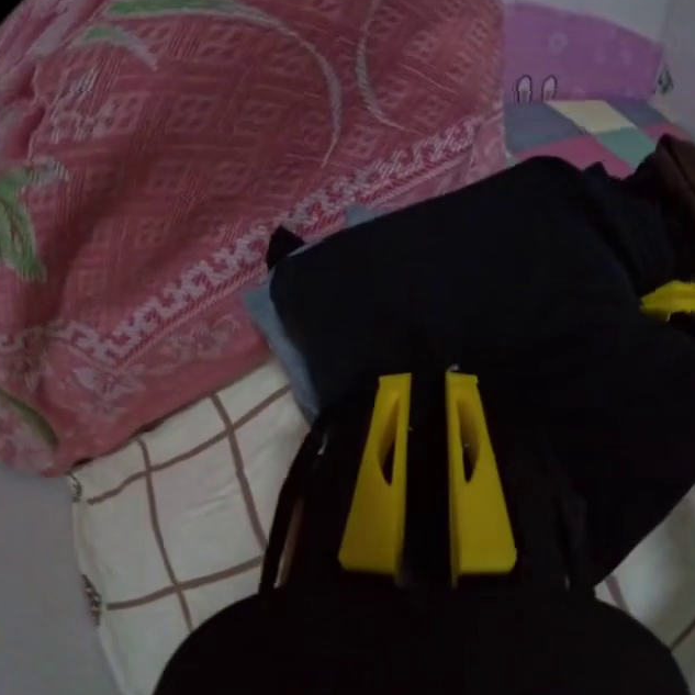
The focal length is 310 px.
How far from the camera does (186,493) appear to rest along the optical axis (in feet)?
1.511

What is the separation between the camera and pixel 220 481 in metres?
0.456

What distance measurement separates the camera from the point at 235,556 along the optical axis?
1.305 ft

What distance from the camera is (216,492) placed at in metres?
0.449

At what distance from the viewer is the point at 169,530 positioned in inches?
17.16

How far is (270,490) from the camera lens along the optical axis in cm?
43.2

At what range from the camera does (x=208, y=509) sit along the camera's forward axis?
0.439 m

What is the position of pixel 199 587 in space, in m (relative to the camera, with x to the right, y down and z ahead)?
(-0.267, 0.374, 0.385)

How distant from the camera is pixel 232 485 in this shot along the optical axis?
0.448 m

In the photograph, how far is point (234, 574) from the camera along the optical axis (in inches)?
15.18
